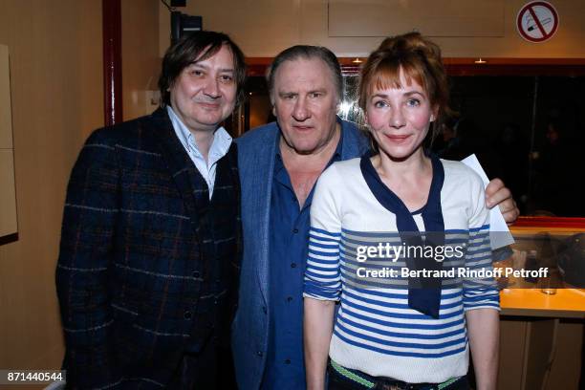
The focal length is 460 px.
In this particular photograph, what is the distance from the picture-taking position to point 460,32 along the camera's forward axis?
13.0 ft

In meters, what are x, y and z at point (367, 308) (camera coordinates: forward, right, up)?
(1.20, 0.20, -0.30)

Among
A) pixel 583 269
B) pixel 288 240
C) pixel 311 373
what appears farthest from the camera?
pixel 583 269

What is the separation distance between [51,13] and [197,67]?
1.36m

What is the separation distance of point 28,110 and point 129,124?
1.09 meters

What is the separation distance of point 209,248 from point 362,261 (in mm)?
529

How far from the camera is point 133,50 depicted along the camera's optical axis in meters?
3.63

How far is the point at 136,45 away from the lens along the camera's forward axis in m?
3.69

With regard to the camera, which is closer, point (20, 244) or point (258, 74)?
point (20, 244)

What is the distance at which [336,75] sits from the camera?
182 cm

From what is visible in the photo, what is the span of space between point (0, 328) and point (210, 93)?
147 centimetres

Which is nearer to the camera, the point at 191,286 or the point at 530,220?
the point at 191,286

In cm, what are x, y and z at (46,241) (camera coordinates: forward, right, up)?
(243, -130, -24)

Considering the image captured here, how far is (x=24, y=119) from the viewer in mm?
2199

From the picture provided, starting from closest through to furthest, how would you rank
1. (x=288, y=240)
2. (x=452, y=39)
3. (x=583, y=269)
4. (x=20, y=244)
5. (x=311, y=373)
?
(x=311, y=373) < (x=288, y=240) < (x=20, y=244) < (x=583, y=269) < (x=452, y=39)

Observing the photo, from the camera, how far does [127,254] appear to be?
1.42m

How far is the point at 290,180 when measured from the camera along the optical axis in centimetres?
176

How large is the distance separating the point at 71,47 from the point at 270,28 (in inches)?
76.8

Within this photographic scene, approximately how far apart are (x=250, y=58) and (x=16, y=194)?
2538mm

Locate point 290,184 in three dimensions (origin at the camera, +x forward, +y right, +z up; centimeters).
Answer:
(174, -1, 4)

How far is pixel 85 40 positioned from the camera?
2.83 metres

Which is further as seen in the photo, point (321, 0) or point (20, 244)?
point (321, 0)

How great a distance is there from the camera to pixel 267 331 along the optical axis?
5.37ft
